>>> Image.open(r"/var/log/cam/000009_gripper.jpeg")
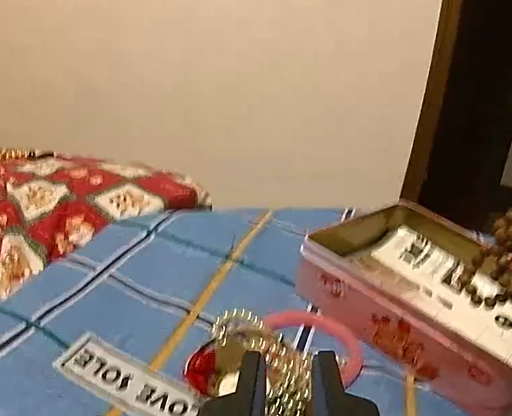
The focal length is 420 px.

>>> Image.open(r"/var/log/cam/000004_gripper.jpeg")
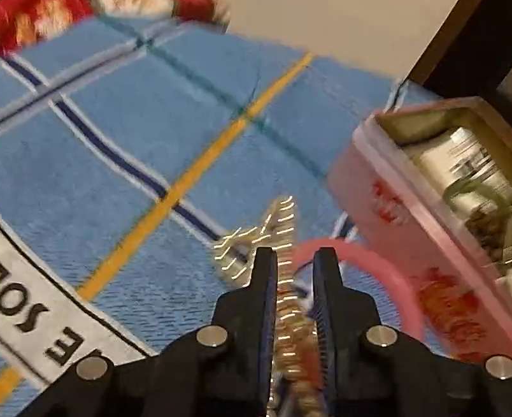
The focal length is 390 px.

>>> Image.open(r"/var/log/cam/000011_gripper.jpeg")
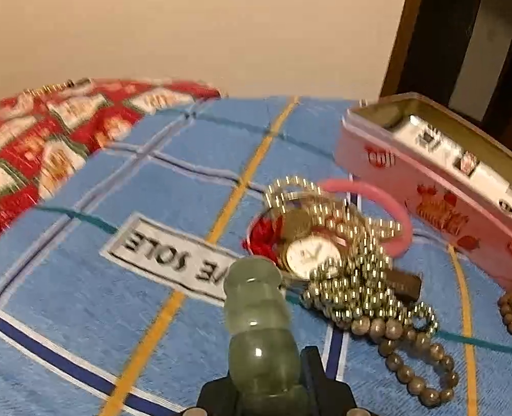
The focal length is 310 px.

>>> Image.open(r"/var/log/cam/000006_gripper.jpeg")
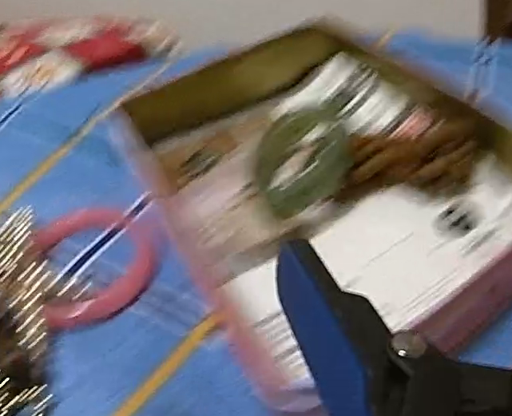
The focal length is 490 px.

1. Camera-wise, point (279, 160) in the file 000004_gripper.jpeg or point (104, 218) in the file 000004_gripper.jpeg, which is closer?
Should be point (104, 218) in the file 000004_gripper.jpeg.
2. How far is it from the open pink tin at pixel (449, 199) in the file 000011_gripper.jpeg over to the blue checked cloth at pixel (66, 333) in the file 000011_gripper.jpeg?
Straight line: 0.2 m.
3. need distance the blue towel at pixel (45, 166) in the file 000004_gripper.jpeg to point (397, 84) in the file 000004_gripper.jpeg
Straight line: 0.3 m.
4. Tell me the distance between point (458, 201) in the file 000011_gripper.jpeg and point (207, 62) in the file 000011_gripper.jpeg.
Around 1.3 m, point to point.
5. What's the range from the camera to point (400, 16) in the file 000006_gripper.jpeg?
It's roughly 1.2 m from the lens.
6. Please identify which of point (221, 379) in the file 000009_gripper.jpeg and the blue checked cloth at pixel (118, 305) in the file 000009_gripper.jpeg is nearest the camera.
Point (221, 379) in the file 000009_gripper.jpeg is nearer.
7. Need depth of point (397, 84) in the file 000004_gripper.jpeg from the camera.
0.3 m from the camera.
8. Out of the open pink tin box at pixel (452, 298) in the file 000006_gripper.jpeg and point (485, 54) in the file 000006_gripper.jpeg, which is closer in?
The open pink tin box at pixel (452, 298) in the file 000006_gripper.jpeg is the nearer one.
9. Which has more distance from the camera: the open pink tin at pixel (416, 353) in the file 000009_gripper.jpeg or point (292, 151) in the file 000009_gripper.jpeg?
The more distant is point (292, 151) in the file 000009_gripper.jpeg.
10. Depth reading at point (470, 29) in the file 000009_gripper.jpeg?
Roughly 2.4 m.
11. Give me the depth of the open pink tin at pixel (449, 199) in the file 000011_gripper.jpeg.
Roughly 0.2 m.
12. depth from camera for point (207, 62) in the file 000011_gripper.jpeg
Somewhere near 1.2 m.
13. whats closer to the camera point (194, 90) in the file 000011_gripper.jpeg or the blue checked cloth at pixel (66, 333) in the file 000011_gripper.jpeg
The blue checked cloth at pixel (66, 333) in the file 000011_gripper.jpeg is nearer the lens.
